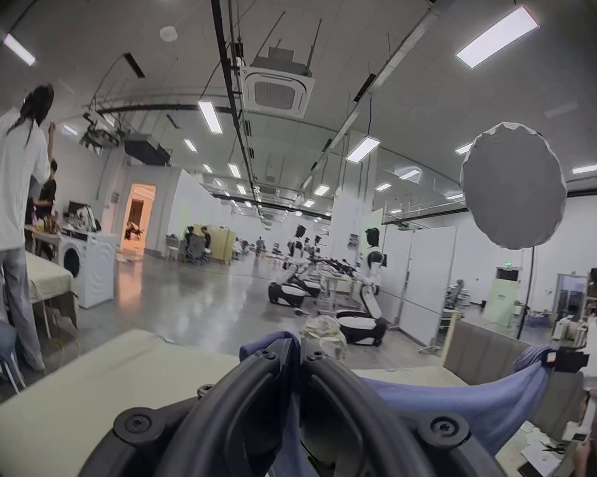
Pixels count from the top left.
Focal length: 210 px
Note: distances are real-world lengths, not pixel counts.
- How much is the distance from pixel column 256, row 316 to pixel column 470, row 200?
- 3.02 m
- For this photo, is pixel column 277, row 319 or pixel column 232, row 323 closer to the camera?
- Pixel column 232, row 323
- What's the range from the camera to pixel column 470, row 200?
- 1.19 m
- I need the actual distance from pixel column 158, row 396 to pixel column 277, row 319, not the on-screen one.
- 2.68 m
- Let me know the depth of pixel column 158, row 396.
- 0.49 m
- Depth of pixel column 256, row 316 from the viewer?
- 3.03 m
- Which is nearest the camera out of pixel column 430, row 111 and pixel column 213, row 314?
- Pixel column 213, row 314
